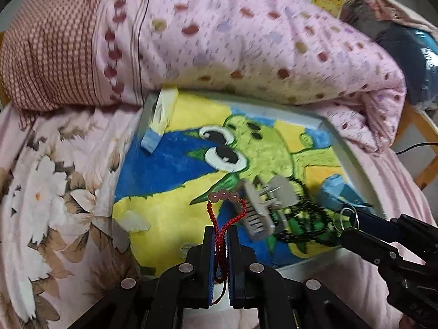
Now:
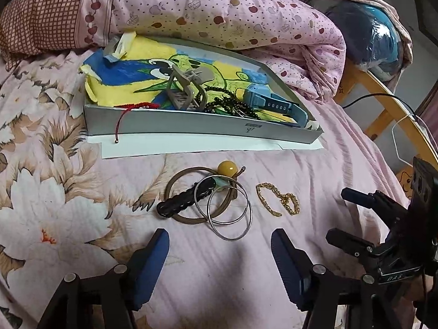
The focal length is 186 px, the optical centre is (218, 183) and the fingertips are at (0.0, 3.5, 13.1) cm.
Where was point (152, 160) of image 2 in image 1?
[227, 316]
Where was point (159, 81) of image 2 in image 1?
[219, 175]
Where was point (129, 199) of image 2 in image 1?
out of view
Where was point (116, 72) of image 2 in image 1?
[160, 161]
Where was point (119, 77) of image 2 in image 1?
[166, 170]
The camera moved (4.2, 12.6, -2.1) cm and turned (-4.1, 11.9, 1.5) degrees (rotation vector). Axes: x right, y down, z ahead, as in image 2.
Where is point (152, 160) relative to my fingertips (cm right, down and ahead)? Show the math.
In image 1: (227, 316)
Lens distortion: too large to triangulate
Depth by eye ≈ 15.8 cm
Right of the camera ≈ -5.9 cm
Down from the camera ≈ -2.1 cm
From the fingertips = (right, down, depth) − fingertips = (-5.9, -2.1, 15.8) − (0.0, 3.5, 13.1) = (-5.9, -5.6, 2.7) cm
If I closed now, would that point be between the fingertips? no
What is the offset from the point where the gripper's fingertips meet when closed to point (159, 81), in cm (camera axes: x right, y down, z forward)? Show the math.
In image 1: (219, 175)
Lens distortion: too large to triangulate
Depth by eye ≈ 23.3 cm
Right of the camera ≈ -8.6 cm
Down from the camera ≈ -15.1 cm
From the fingertips = (right, down, depth) − fingertips = (-8.6, -15.1, 23.3) − (0.0, 3.5, 13.1) = (-8.6, -18.6, 10.2) cm
If I closed now, would that point be between the fingertips? no
